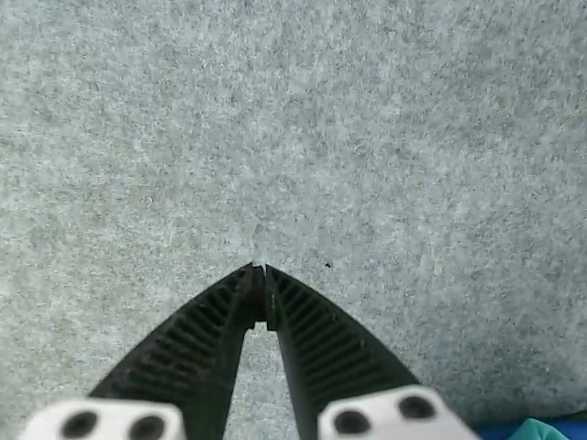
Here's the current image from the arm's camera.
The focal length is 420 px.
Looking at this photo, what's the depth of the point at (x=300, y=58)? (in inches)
7.7 inches from the camera.
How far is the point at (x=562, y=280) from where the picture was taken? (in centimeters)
It's roughly 22.3 centimeters from the lens.
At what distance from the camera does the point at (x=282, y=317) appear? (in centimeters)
11.2 centimeters from the camera.
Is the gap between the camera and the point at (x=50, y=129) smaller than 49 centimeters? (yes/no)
Yes
